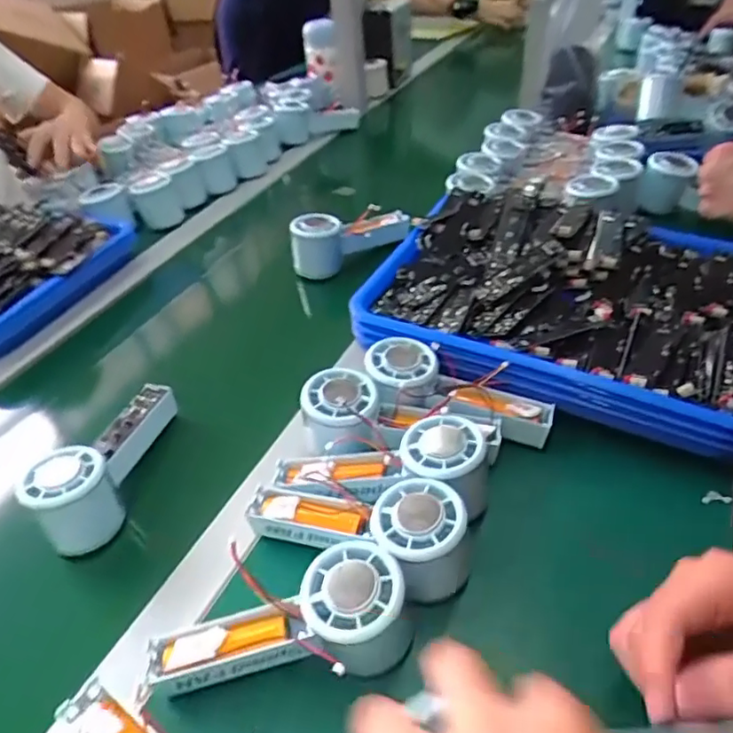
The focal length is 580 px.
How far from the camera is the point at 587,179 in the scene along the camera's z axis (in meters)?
0.722

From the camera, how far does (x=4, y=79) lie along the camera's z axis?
39.78 inches

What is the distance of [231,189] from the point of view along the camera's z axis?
894 mm

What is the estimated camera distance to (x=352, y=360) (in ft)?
1.916

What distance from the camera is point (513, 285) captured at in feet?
1.737

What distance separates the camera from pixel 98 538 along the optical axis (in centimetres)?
43.6

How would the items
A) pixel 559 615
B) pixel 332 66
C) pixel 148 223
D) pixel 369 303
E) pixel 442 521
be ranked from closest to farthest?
pixel 442 521
pixel 559 615
pixel 369 303
pixel 148 223
pixel 332 66

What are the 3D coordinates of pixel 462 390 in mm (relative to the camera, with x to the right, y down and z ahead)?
(77, 19, 462)

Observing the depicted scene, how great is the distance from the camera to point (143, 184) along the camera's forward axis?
77.9cm

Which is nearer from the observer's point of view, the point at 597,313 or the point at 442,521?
the point at 442,521

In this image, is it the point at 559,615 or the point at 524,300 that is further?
the point at 524,300

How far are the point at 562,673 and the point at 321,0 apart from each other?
3.690 feet

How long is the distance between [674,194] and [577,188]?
122 millimetres

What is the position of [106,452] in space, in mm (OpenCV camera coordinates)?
(-203, 67, 451)

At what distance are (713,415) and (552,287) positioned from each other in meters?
0.190

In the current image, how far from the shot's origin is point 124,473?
0.453m

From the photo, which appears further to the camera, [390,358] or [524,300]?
[524,300]

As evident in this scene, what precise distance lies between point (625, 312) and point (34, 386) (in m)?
0.960

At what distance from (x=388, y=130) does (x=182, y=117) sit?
0.415 m

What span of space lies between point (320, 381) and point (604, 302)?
264 mm

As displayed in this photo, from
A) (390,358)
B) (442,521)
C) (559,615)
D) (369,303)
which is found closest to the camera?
(442,521)

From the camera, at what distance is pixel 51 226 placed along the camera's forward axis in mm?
732

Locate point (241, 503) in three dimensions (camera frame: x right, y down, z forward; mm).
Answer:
(-95, 105, 443)
